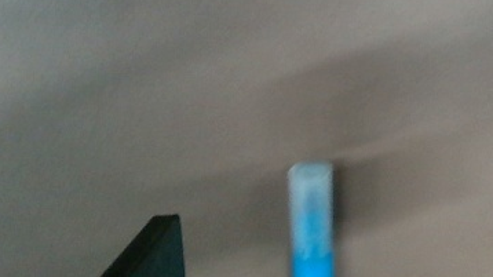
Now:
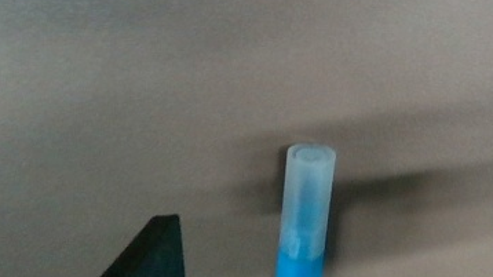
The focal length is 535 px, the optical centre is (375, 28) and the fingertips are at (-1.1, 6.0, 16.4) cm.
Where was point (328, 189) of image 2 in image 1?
[328, 198]
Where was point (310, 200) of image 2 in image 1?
[315, 211]
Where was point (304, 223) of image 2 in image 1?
[312, 230]
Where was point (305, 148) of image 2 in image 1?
[305, 165]
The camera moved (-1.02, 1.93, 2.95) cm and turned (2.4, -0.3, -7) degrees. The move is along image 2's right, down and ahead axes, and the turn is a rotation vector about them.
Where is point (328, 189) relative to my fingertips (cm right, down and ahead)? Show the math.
In image 1: (328, 198)
Lens distortion: small
Corrected for the turn = (328, 198) rotated by (-2.4, 0.3, 7) degrees = (308, 216)
Shift in y = 216 - 189 = 27 px
Pixels from centre = 216 - 28 = 188 px
Depth = (focal length * move down - pixels from centre * move ahead) / shift = (535 * 1.93 - 188 * 2.95) / 27 = (1032.55 - 554.6) / 27 = 477.95 / 27 = 17.7 cm
Right of the camera = (x - centre x) * depth / focal length = (328 - 375) * 17.7 / 535 = -1.6 cm
Down from the camera = (y - centre y) * depth / focal length = (189 - 28) * 17.7 / 535 = 5.3 cm
Offset = (right, down, depth) - fingertips = (-1.6, 5.3, 17.7) - (-1.1, 6.0, 16.4) = (-0.5, -0.7, 1.3) cm
Between the fingers? maybe
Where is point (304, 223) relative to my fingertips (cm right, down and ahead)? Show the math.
In image 1: (312, 230)
Lens distortion: small
Corrected for the turn = (312, 230) rotated by (-2.4, 0.3, 7) degrees = (288, 247)
Shift in y = 247 - 223 = 24 px
Pixels from centre = 247 - 28 = 219 px
Depth = (focal length * move down - pixels from centre * move ahead) / shift = (535 * 1.93 - 219 * 2.95) / 24 = (1032.55 - 646.05) / 24 = 386.5 / 24 = 16.1 cm
Right of the camera = (x - centre x) * depth / focal length = (304 - 375) * 16.1 / 535 = -2.1 cm
Down from the camera = (y - centre y) * depth / focal length = (223 - 28) * 16.1 / 535 = 5.9 cm
Offset = (right, down, depth) - fingertips = (-2.1, 5.9, 16.1) - (-1.1, 6.0, 16.4) = (-1.0, -0.1, -0.3) cm
Between the fingers? yes
